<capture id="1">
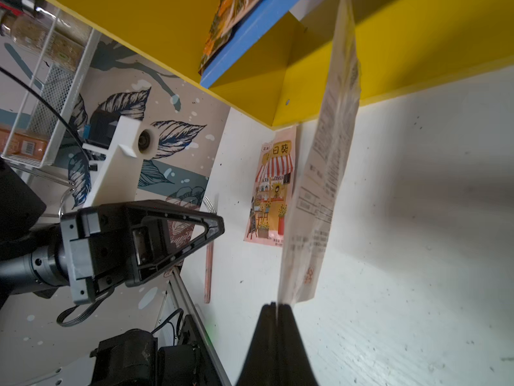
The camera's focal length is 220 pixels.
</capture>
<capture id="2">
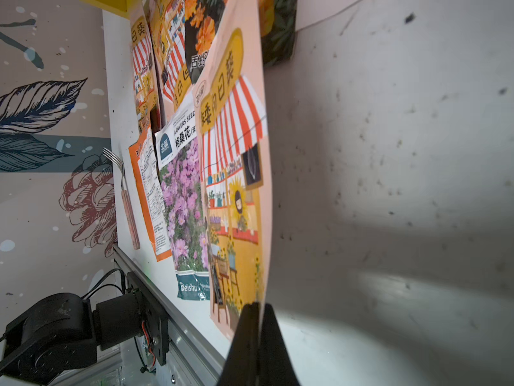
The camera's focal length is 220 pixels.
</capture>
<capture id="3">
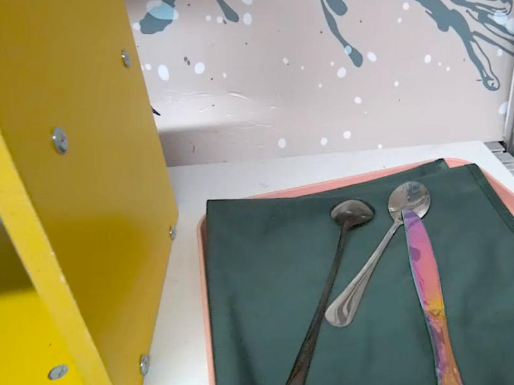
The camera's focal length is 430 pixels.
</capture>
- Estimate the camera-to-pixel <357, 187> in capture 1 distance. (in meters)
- 0.223m
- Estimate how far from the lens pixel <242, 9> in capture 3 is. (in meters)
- 0.487m
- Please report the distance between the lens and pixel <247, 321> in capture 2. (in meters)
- 0.082m
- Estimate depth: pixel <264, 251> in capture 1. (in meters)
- 0.328m
